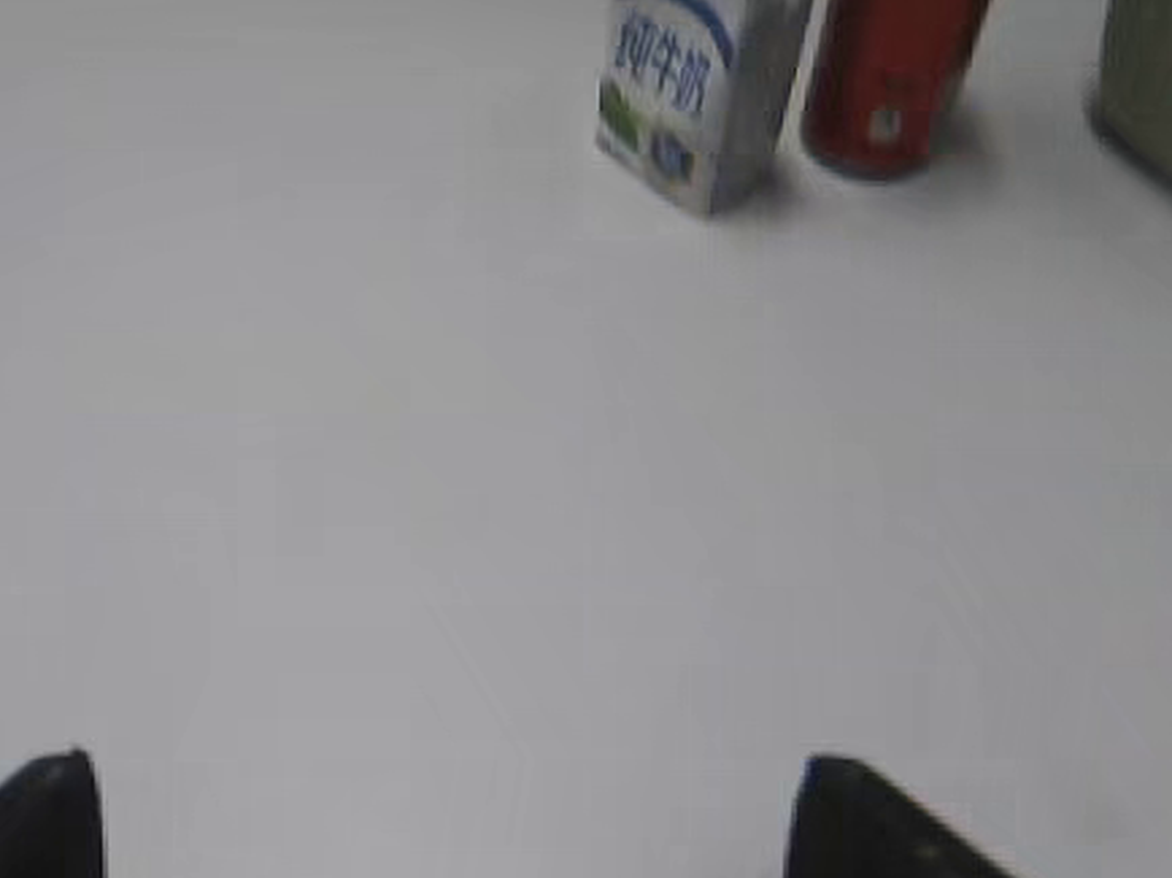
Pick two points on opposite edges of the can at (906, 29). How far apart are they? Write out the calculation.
Actual size ≈ 5.3 cm
Endpoints: (826, 11), (973, 45)
Apparent size = √((973 − 826)² + (45 − 11)²) = 151 px
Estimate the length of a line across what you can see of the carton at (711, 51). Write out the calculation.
Actual size ≈ 6.9 cm
Endpoints: (609, 38), (797, 62)
Apparent size = √((797 − 609)² + (62 − 38)²) = 190 px
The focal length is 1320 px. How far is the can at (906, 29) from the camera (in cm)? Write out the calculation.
Distance from the camera = focal length × actual size ÷ apparent size = 1320 × 5.3 ÷ 151 = 46.3 cm
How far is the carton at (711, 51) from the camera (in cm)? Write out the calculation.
Distance from the camera = focal length × actual size ÷ apparent size = 1320 × 6.9 ÷ 190 = 47.9 cm
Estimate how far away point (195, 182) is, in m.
0.517
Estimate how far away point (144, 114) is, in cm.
54.2
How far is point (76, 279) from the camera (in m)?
0.486
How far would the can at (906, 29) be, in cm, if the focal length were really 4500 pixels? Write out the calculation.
Distance from the camera = focal length × actual size ÷ apparent size = 4500 × 5.3 ÷ 151 = 157.9 cm
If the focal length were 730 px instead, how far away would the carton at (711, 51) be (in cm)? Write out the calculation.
Distance from the camera = focal length × actual size ÷ apparent size = 730 × 6.9 ÷ 190 = 26.5 cm
